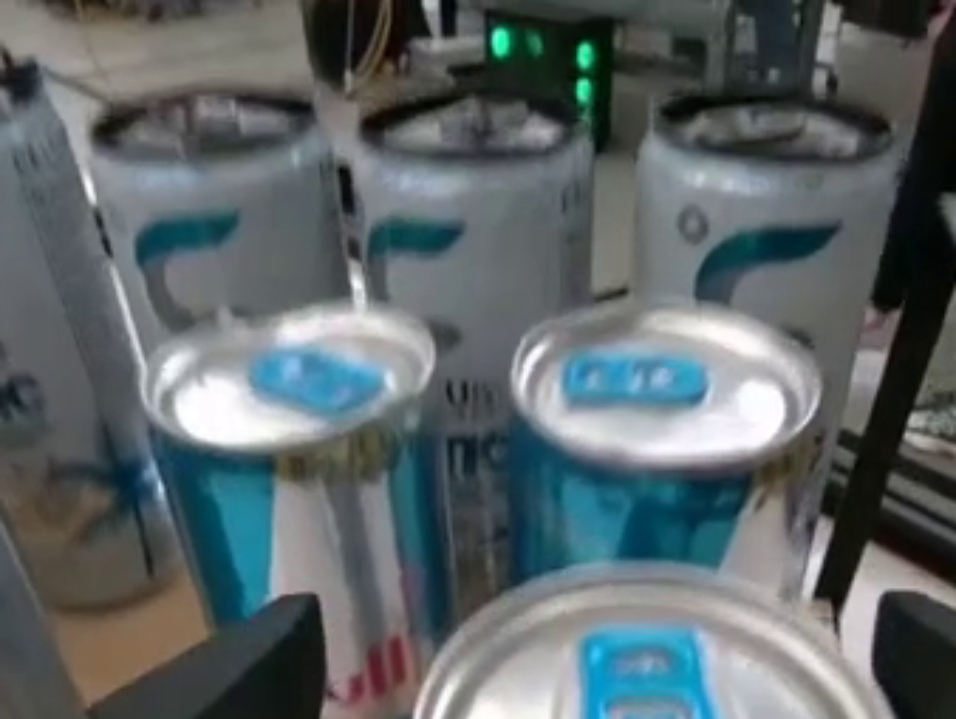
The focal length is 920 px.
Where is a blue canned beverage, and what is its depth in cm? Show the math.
Location: (668, 392)
Edge pixels: (510, 438), (815, 451)
Size in the image = sqrt((815 - 510)^2 + (451 - 438)^2) = 305 px
Real size ≈ 4.9 cm
Depth = focal length * real size / size in the image = 920 * 4.9 / 305 = 14.8 cm
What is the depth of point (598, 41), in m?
3.137
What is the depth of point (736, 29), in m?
3.036
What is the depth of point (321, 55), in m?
3.999
